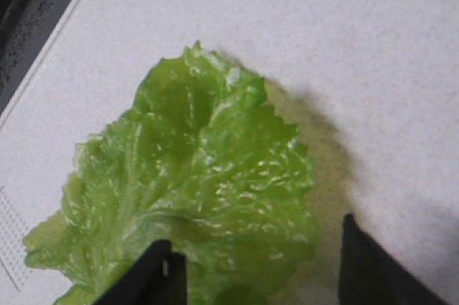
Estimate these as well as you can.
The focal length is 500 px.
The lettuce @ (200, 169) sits 54 millimeters from the gripper's fingertips.
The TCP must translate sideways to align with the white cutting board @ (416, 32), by 49 millimeters to the right.
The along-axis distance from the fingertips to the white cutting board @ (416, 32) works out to 63 millimeters.
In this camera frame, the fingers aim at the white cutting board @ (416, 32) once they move up.
